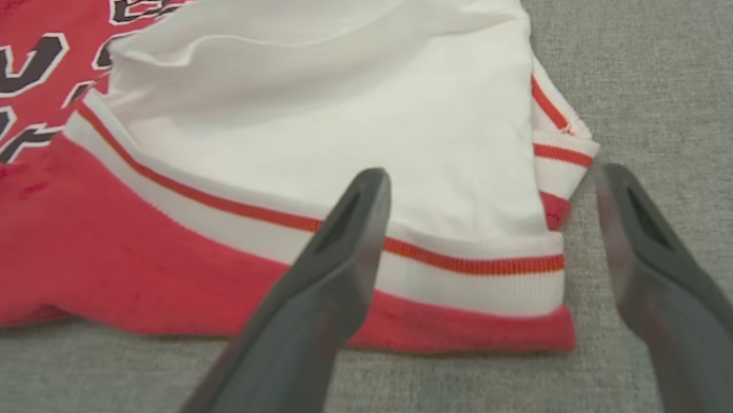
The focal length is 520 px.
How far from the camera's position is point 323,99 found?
0.17m

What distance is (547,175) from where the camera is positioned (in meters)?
0.13

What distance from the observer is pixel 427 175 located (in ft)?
0.45

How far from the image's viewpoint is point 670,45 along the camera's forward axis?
0.527ft

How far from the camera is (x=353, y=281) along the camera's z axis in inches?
3.42

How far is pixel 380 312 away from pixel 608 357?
2.18 inches

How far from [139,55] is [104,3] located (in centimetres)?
14.2

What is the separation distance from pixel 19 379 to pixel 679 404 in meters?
0.17

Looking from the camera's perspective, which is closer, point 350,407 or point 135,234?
point 350,407

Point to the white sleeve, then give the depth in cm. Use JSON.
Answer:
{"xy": [324, 80], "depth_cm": 17.3}

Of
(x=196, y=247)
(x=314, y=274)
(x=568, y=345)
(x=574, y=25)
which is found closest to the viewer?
(x=314, y=274)

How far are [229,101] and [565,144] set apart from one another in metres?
0.11

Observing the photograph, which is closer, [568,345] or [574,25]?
[568,345]

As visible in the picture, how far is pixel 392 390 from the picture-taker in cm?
13.3

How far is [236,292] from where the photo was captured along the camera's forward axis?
0.15 meters

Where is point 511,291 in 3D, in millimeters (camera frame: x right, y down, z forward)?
(32, 19, 115)

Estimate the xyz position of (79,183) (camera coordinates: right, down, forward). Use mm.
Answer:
(-85, -8, 176)

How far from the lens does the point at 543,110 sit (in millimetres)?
152
